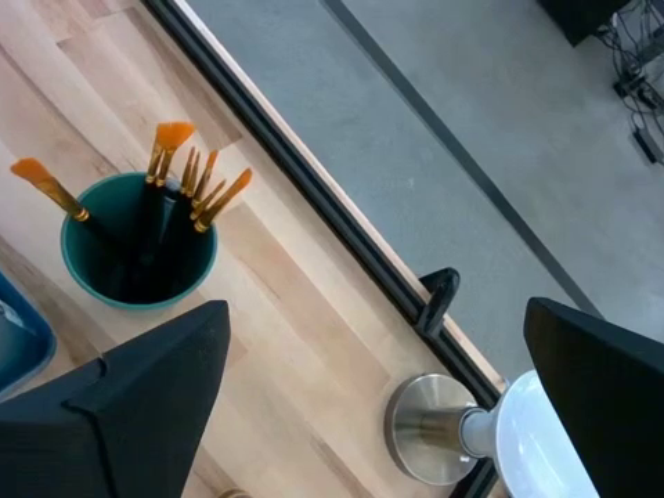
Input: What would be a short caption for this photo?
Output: Robot gripper above a wooden table with paintbrushes
Input: What's the camera depth reading for the teal cup at 139,256 in centimetres? No need to be exact. Use a full sentence.
Output: The image puts the teal cup at 139,256 at a depth of 33 cm.
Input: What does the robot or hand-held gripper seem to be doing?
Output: The gripper is open above the tabletop and holding nothing, perhaps about to pick something up.
Input: Which is closer to the camera if you compare the metal stand at 439,429 and the point at 562,82? Use a full sentence.
Output: Of the metal stand at 439,429 and the point at 562,82, the lower depth value goes to the metal stand at 439,429.
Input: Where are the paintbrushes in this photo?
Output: The paintbrushes are standing in a round green container on the wooden table.
